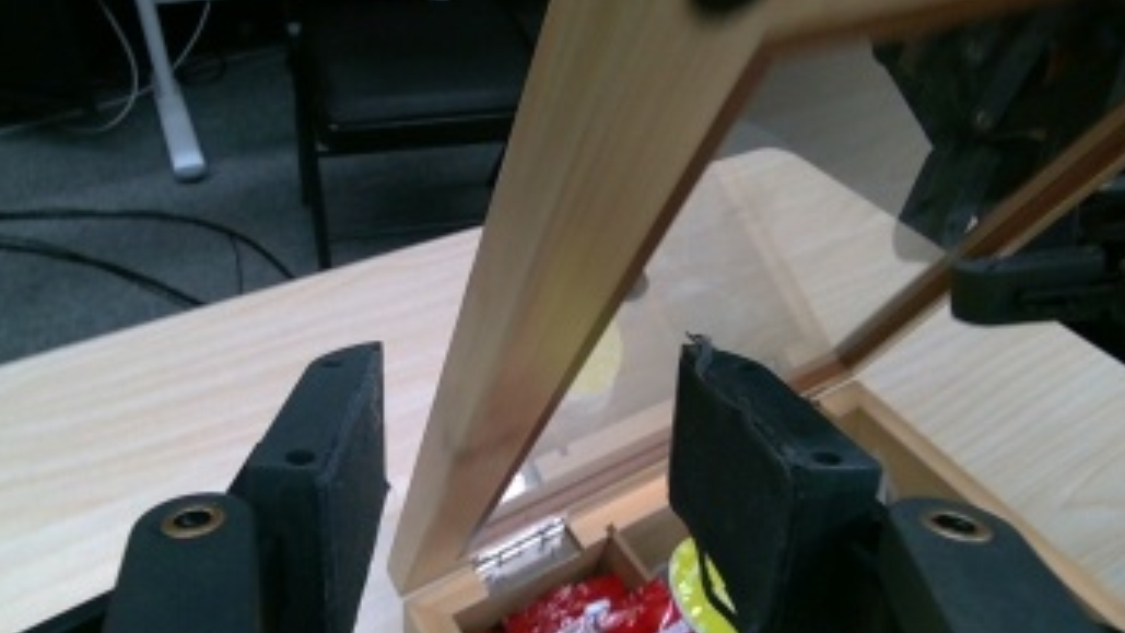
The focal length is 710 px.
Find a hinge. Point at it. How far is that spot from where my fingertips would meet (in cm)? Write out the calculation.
Where the fingertips would meet: at (533, 414), depth ≈ 11.4 cm
Hinge: at (542, 546), depth ≈ 25.7 cm
Forward = object depth - fingertip depth = 25.7 - 11.4 = 14.3 cm
Right of the fingertips ≈ 1.6 cm
Down from the fingertips ≈ 5.7 cm
Distance = √(forward² + right² + down²) = √(14.3² + 1.6² + 5.7²) = 15.5 cm
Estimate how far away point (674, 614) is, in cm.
23.7
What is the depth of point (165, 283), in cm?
139.1
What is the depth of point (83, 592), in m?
0.310
